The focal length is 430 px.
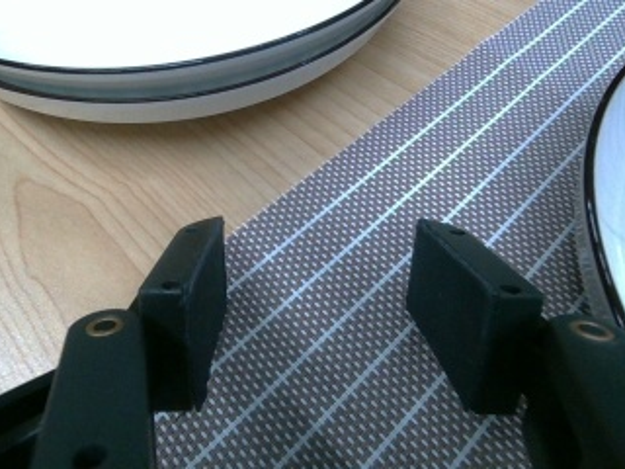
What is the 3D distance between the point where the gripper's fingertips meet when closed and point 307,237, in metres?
0.009

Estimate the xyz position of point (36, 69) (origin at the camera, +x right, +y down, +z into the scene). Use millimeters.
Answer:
(-63, -38, 91)

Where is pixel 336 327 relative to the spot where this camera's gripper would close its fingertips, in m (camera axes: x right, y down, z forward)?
(0.007, 0.017, -0.006)

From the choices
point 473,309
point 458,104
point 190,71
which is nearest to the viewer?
point 473,309

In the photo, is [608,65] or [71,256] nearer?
[71,256]

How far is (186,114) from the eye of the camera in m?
0.111

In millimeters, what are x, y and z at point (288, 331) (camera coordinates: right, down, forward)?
(-6, 24, 105)

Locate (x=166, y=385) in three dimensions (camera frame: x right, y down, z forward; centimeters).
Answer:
(-2.4, 2.5, 6.7)

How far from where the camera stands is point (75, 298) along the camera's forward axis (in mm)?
105

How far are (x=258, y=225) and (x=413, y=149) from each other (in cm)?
5.6

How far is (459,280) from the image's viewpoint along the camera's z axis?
3.06 inches

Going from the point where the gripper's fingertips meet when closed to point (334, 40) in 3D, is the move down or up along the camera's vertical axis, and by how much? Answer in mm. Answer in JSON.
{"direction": "up", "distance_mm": 57}

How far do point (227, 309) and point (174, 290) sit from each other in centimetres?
4.4

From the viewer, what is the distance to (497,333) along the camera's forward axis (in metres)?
0.070

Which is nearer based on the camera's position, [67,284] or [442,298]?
[442,298]

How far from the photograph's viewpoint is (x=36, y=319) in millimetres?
101

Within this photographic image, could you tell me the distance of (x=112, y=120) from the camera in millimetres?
110

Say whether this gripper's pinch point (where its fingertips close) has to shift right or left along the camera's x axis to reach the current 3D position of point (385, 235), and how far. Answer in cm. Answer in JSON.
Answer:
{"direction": "right", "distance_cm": 2.1}

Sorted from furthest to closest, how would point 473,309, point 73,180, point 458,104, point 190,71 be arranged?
point 458,104 > point 73,180 > point 190,71 > point 473,309

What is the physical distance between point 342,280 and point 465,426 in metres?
0.043

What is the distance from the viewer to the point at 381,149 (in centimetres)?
13.7

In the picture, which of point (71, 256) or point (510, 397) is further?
point (71, 256)

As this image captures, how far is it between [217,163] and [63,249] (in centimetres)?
5.1

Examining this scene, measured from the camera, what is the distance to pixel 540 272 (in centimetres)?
11.9

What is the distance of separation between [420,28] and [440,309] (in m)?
0.130

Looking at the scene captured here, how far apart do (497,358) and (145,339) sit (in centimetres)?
5.7

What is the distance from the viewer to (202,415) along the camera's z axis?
0.094 meters
